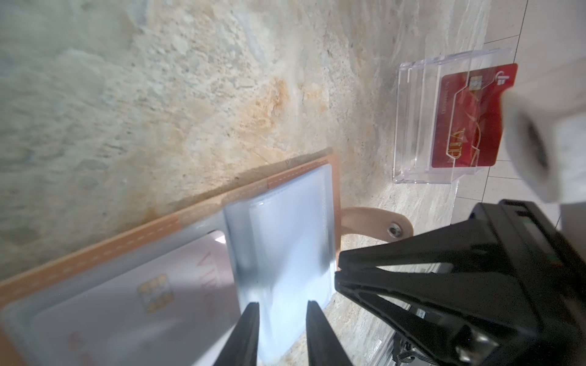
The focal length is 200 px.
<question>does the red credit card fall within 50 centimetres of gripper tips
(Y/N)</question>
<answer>Y</answer>
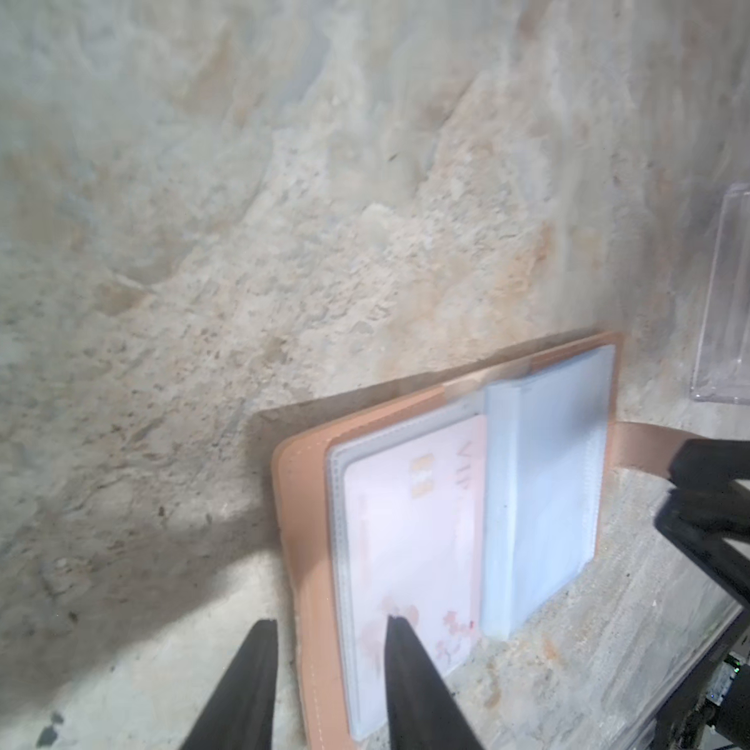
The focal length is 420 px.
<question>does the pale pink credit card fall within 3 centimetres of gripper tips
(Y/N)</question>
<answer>N</answer>
